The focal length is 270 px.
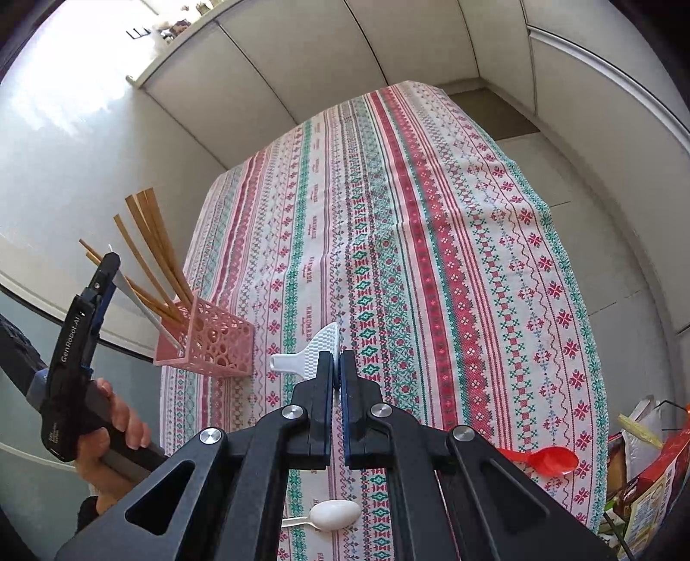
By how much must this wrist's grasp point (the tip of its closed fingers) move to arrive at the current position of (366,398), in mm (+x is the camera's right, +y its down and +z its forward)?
(9, 2, -40)

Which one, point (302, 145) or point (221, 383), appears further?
point (302, 145)

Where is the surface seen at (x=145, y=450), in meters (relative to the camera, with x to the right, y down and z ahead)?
(-0.167, 0.138, 0.153)

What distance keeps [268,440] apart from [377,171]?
1.190 feet

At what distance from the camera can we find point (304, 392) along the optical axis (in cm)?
9.4

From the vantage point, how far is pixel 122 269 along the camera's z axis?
1.757ft

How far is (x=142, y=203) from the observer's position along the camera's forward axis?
0.598ft

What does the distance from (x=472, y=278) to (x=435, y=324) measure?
5.9 cm

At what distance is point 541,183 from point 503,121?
34.0 centimetres

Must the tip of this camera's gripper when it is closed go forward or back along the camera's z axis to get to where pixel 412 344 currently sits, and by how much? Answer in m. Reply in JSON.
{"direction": "forward", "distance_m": 0.107}

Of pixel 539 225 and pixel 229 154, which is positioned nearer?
pixel 539 225

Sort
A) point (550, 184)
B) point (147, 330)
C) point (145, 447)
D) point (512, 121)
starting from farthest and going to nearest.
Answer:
point (512, 121), point (550, 184), point (147, 330), point (145, 447)

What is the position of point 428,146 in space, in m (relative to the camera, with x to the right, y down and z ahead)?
(0.133, -0.212, 0.329)

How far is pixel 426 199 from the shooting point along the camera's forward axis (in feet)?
0.966

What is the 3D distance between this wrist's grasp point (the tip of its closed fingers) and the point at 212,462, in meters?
0.083

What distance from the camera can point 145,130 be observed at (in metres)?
0.638

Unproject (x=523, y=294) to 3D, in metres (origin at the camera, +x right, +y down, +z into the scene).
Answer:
(0.174, 0.003, 0.202)

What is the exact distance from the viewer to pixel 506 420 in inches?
6.72

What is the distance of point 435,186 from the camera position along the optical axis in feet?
0.982

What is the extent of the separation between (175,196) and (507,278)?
977 millimetres

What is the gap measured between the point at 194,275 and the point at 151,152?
63.7 centimetres

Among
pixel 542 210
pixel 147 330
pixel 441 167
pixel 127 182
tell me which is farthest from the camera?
pixel 127 182

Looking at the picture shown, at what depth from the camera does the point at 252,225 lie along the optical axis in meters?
0.435

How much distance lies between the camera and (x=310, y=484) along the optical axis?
218 mm

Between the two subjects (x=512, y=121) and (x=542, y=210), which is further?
(x=512, y=121)

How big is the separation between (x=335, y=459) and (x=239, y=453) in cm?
19.6

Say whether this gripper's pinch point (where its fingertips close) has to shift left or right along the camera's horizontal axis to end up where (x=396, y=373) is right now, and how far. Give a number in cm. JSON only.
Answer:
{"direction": "right", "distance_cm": 5.3}
